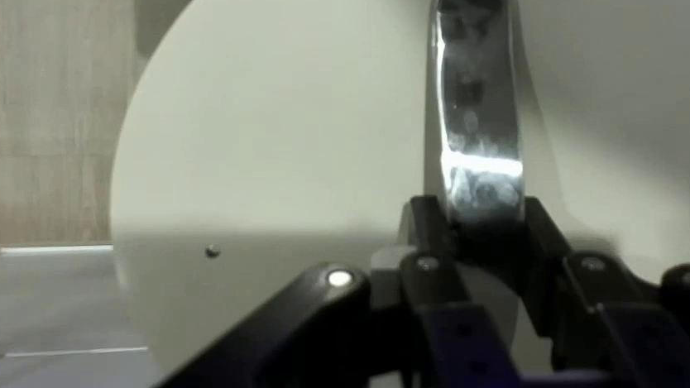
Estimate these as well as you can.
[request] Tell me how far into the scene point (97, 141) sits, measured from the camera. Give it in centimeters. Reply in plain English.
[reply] About 118.6 centimeters from the camera.
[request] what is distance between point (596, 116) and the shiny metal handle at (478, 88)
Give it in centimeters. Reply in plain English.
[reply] That's roughly 4.1 centimeters.
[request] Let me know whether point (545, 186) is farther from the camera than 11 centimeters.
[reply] Yes.
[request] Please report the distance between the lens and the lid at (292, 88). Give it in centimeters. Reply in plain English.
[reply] It's about 16.1 centimeters away.
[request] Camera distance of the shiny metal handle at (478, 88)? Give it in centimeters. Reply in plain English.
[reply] I'd say 15.1 centimeters.
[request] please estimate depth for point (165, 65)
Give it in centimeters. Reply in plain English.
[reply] 15.8 centimeters.
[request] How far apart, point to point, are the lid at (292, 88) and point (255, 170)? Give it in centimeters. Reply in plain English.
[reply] 2.5 centimeters
